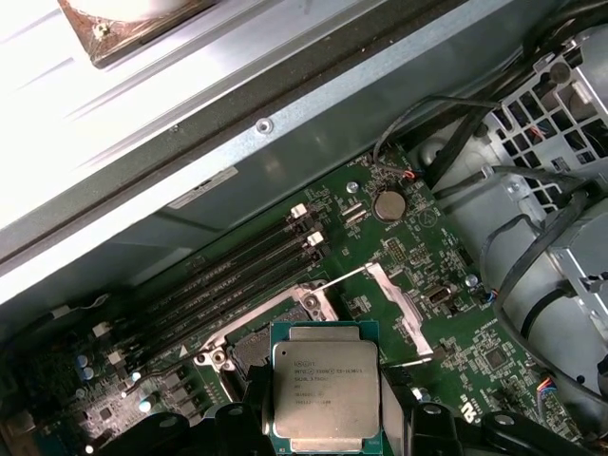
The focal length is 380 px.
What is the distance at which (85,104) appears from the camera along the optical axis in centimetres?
27.9

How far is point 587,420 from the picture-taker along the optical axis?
25.5 centimetres

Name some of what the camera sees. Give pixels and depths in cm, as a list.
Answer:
- cpu cover (406, 310): 20.1 cm

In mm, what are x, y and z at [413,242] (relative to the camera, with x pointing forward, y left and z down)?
(253, -74, 6)

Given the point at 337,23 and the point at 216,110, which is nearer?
the point at 216,110

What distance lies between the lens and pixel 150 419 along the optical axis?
0.10 meters

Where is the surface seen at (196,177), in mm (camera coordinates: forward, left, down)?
(108, 31, -16)

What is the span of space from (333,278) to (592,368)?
18.8 cm

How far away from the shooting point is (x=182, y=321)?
0.827 feet

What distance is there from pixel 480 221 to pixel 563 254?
0.10 meters

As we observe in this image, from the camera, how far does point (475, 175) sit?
0.880 feet

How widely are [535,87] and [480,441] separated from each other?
192mm

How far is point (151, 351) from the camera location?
0.823 ft

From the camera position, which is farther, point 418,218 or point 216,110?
point 418,218

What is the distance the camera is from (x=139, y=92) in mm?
279

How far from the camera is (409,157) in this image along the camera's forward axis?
27.2 cm

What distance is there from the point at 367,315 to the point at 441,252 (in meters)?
0.07

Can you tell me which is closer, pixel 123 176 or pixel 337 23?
pixel 123 176
